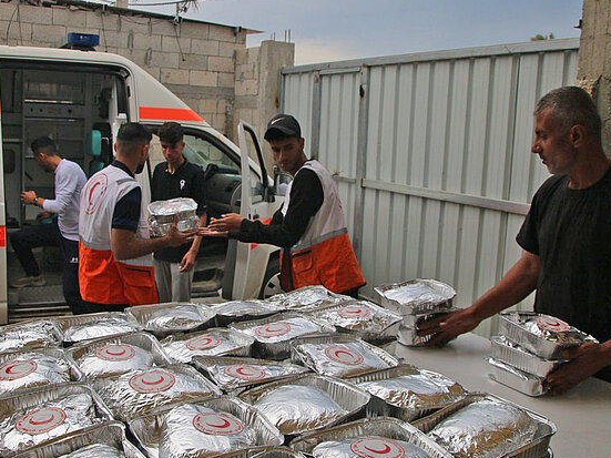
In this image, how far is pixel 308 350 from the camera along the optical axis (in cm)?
201

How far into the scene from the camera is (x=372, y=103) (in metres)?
6.05

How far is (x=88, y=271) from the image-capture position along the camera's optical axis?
3388 mm

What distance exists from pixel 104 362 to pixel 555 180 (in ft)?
6.43

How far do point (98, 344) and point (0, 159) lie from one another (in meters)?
3.40

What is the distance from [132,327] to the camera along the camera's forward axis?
7.27ft

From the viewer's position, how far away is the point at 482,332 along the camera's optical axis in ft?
16.1

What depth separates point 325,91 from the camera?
6.72 m

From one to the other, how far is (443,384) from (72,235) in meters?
4.09

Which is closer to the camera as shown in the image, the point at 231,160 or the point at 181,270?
the point at 181,270

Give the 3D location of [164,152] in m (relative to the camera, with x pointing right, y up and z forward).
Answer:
(-1.13, 0.61, 4.76)

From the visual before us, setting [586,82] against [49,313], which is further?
[49,313]

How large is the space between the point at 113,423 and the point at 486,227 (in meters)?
3.96

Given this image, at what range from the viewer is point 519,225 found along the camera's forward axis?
4.59 metres

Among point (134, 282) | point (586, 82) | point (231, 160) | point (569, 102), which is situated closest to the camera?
point (569, 102)

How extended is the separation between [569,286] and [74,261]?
3228 mm

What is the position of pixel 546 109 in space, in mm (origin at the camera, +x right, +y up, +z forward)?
(953, 475, 2359)

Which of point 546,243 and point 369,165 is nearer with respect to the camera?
point 546,243

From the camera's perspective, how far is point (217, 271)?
6.00 metres

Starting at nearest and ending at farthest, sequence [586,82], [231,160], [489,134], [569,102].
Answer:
[569,102]
[586,82]
[489,134]
[231,160]

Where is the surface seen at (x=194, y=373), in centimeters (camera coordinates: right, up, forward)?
(-33, -43, 180)

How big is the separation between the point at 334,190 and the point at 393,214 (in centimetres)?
238

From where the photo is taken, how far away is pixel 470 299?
5054 mm
